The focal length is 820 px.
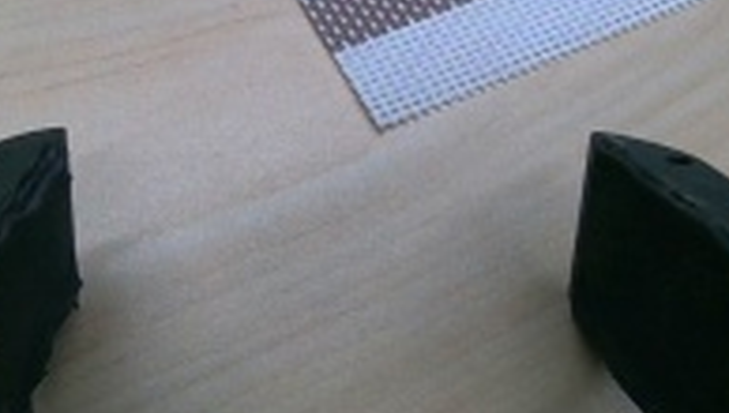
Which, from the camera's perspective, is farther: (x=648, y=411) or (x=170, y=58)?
(x=170, y=58)

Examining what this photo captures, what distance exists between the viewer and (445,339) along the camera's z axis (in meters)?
0.11

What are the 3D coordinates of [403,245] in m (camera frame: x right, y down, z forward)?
(0.005, 0.005, 0.114)

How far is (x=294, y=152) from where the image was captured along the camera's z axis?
11.8 centimetres

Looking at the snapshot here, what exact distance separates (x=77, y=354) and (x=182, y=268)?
1.7 cm

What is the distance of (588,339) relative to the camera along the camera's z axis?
0.11 m

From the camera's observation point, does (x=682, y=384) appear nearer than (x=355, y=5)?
Yes

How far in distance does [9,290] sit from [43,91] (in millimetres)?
52

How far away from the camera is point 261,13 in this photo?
0.418 ft

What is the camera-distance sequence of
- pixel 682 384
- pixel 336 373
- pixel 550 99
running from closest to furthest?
pixel 682 384 → pixel 336 373 → pixel 550 99

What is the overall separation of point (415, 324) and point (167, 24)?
6.0cm

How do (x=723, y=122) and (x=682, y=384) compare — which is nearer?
(x=682, y=384)

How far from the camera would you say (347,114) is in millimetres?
121

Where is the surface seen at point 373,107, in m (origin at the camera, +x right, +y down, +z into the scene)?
(0.001, -0.015, 0.122)

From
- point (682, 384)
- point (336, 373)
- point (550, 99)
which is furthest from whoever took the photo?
point (550, 99)

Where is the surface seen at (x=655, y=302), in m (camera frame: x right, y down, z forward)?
(0.027, 0.009, 0.082)

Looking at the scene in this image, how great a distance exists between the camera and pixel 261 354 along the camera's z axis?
0.344ft

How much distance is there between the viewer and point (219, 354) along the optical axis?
0.10 meters

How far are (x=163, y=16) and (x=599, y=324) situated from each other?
0.08 metres

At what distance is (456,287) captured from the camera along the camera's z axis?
0.11 metres

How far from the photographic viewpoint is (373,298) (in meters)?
0.11
